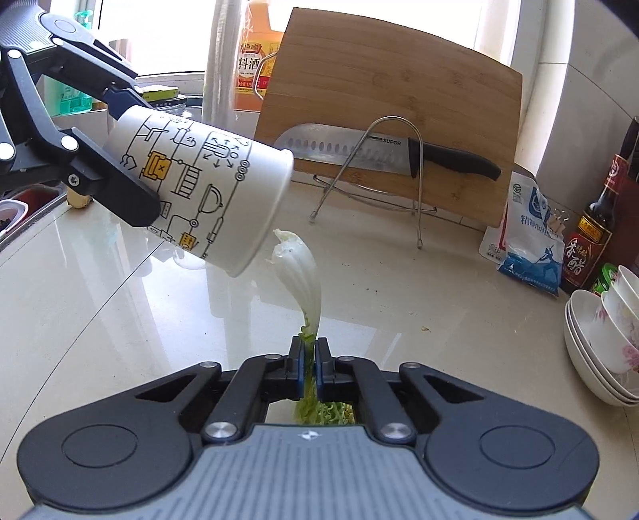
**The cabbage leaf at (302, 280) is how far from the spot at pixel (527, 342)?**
I get 28.4 cm.

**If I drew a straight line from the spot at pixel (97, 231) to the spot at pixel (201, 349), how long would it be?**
roughly 23.1 cm

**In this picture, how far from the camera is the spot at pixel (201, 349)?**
I'd say 20.7 cm.

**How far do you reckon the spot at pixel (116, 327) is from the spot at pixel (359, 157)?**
About 32.0 cm apart.

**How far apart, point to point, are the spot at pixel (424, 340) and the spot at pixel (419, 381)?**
That's roughly 18.4 cm.

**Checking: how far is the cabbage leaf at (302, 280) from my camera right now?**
Its depth is about 12.9 cm.

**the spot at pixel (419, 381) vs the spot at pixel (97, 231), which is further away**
The spot at pixel (97, 231), I'd say.

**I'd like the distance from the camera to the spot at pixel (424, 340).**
Close to 24.5 cm.

